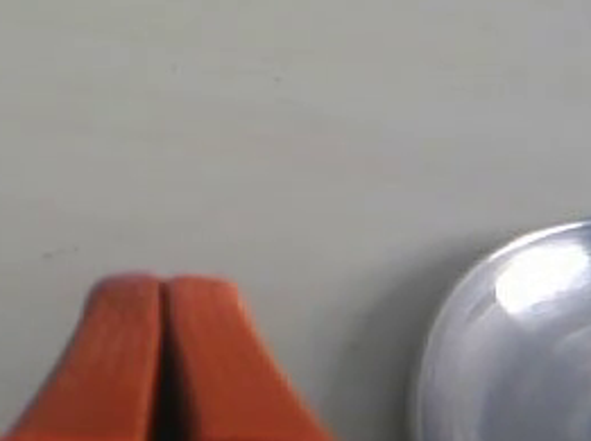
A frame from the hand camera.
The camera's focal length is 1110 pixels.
The spot at (476, 82) lies at roughly 51.7 cm from the camera.
The photo places the spot at (46, 177) at a depth of 40.0 cm.
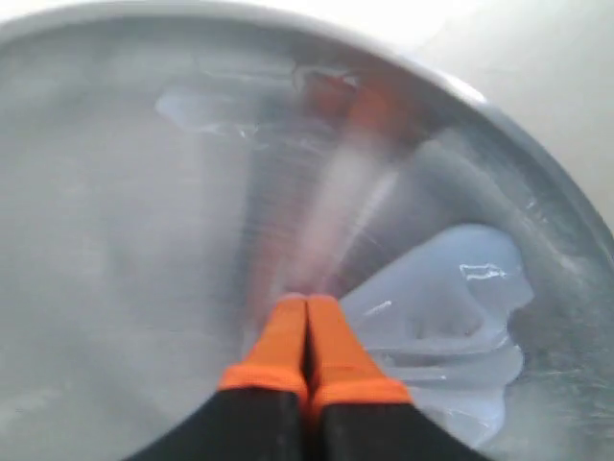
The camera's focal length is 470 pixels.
The spot at (131, 152) lies at roughly 12.2 cm from the camera.
The photo places the spot at (57, 122) at a depth of 11.9 cm.
